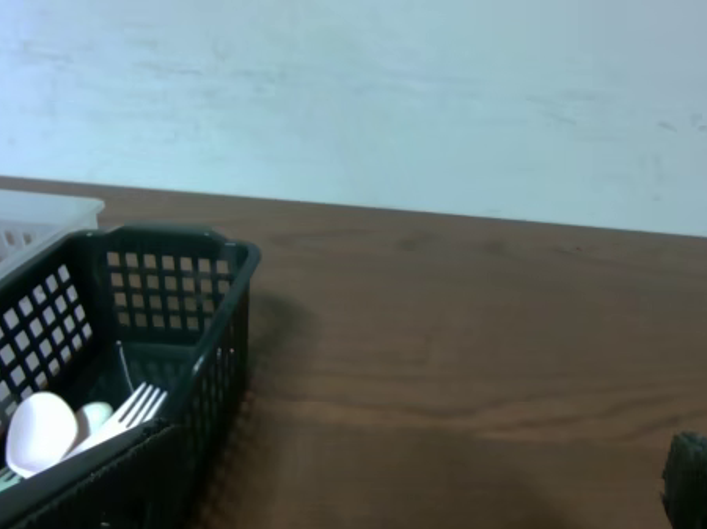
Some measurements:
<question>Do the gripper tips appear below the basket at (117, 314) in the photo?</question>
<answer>Yes.</answer>
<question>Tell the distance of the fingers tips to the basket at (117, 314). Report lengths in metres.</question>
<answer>Around 0.331 m, I'd say.</answer>
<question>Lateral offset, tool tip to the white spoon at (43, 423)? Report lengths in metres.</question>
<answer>Just about 0.205 m to the left.</answer>
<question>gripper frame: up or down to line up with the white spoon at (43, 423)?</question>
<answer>Go down.</answer>
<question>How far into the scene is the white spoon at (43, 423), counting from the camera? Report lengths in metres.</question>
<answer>Looks like 0.272 m.</answer>
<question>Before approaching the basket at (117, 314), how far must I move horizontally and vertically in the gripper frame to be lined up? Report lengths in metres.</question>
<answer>It's 0.212 m to the left and 0.096 m down.</answer>
